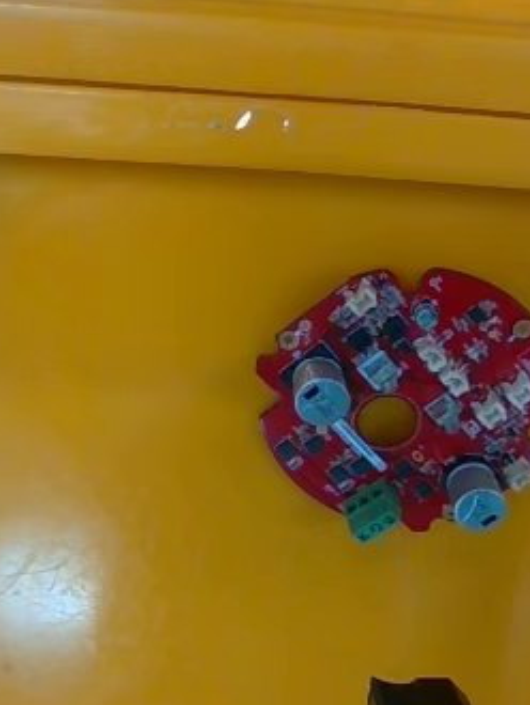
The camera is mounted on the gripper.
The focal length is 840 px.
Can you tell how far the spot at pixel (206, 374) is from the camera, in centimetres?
about 26.5 centimetres
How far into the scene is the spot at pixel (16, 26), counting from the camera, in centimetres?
about 16.2 centimetres
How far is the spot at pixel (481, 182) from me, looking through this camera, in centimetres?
about 18.8 centimetres
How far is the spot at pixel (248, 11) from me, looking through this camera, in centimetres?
about 22.7 centimetres
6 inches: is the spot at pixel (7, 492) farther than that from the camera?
yes
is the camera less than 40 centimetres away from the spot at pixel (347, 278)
yes
